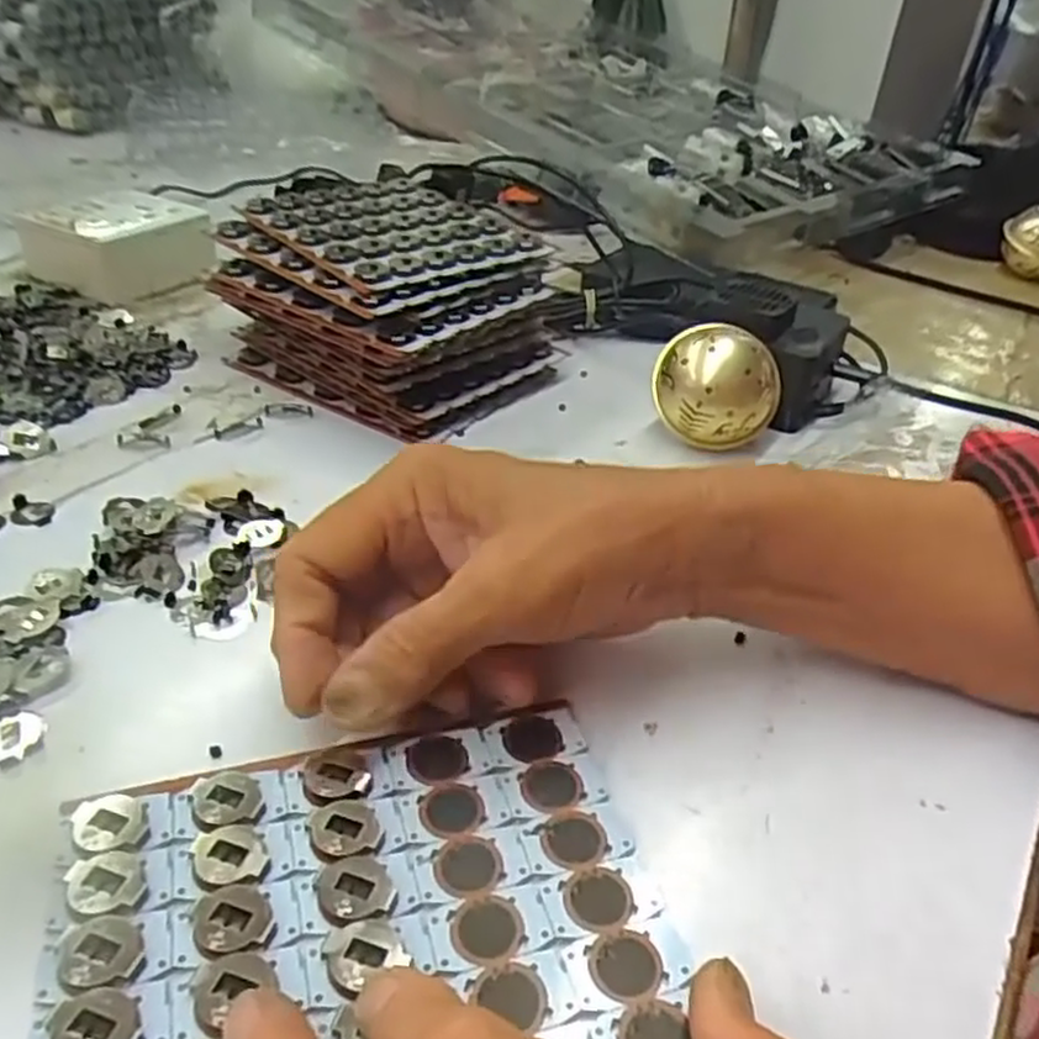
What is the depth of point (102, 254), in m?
0.536
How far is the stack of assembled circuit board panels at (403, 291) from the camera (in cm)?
46.8
